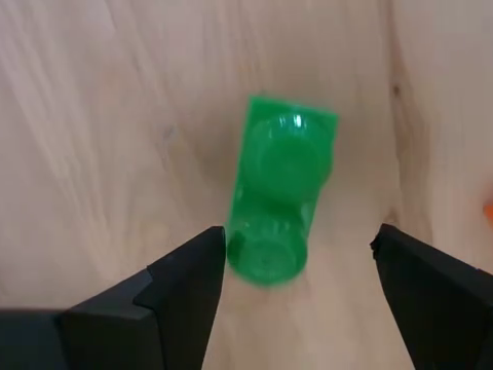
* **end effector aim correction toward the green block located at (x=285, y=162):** 0.6 centimeters left and 2.7 centimeters up.
